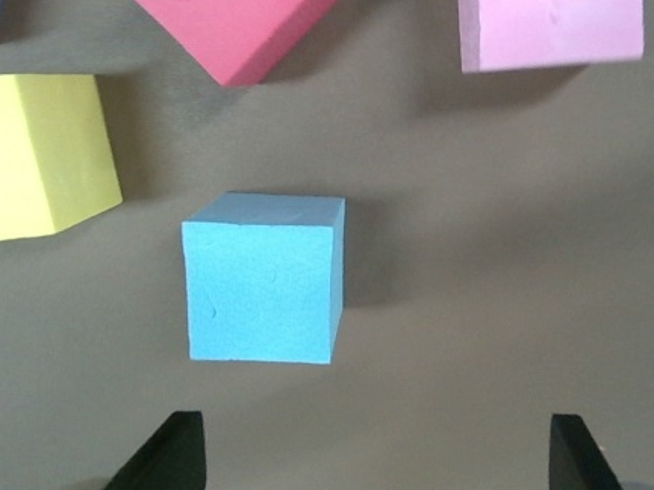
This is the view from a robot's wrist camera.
If this photo were mirrored left-to-right, would the carried block @ (17, 144) then appear to the right of the light-blue block @ (262, 253)?
(1) no
(2) yes
-> 2
Were the carried block @ (17, 144) and the light-blue block @ (262, 253) swapped, would the camera then see the carried block @ (17, 144) to the right or left of the light-blue block @ (262, 253)?
(1) left
(2) right
-> 2
